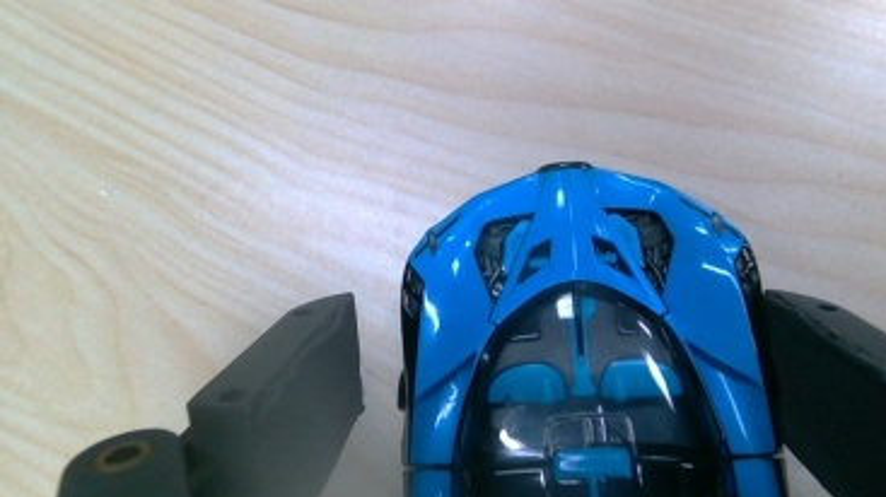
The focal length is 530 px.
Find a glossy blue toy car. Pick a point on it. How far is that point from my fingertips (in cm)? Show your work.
Where the fingertips would meet: pixel (552, 319), depth ≈ 11.2 cm
Glossy blue toy car: pixel (592, 452), depth ≈ 7.1 cm
Ahead = object depth - fingertip depth = 7.1 - 11.2 = -4.1 cm
Right of the fingertips ≈ 0.2 cm
Down from the fingertips ≈ 1.6 cm
Total distance = √(ahead² + right² + down²) = √((-4.1)² + 0.2² + 1.6²) = 4.4 cm
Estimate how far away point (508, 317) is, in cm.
7.8
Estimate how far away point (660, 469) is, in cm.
7.0
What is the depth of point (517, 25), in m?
0.148
